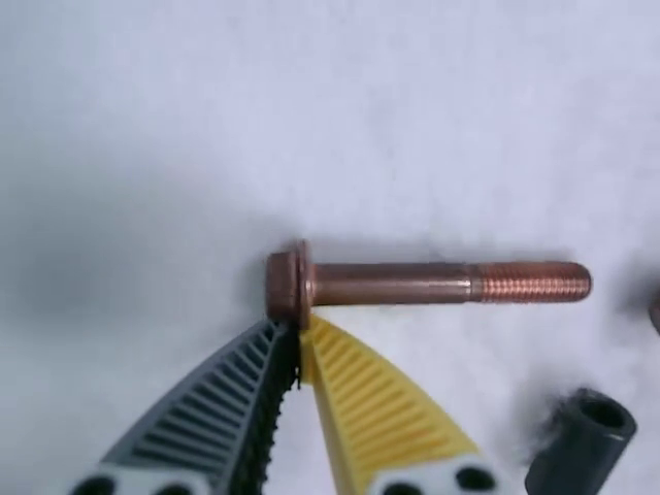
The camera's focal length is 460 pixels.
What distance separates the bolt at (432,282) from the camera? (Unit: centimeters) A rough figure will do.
approx. 11 cm
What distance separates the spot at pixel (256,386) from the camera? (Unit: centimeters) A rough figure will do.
approx. 10 cm
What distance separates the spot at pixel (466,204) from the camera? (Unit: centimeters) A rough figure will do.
approx. 11 cm
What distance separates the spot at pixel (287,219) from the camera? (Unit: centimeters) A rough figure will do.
approx. 11 cm
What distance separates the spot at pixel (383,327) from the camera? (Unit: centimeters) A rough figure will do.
approx. 12 cm
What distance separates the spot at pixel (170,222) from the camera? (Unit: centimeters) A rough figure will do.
approx. 11 cm
